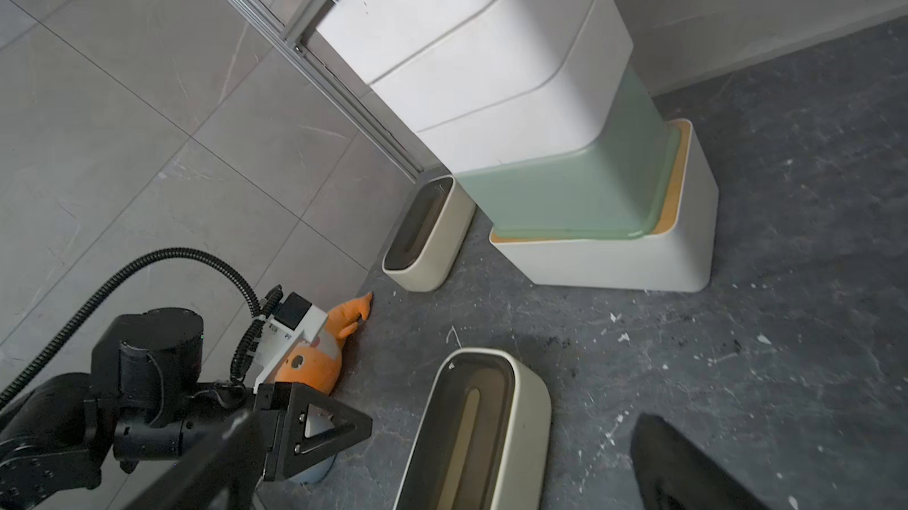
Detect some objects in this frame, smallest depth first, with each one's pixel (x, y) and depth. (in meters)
green plastic bin: [614, 186]; 0.302 m
white storage box: [676, 255]; 0.327 m
white storage box: [422, 251]; 0.607 m

